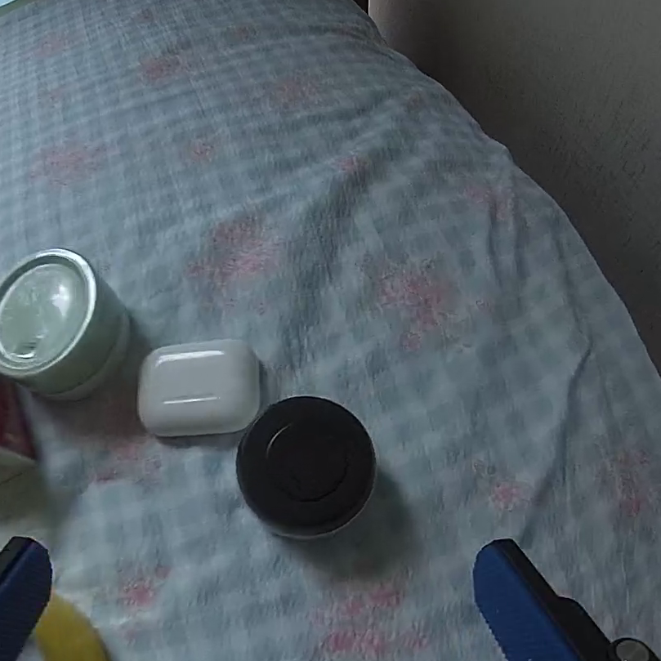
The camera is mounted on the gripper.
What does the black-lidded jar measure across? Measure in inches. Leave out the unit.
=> 2.1
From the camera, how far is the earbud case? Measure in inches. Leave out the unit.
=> 8.9
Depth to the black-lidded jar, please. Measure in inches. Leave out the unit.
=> 7.2
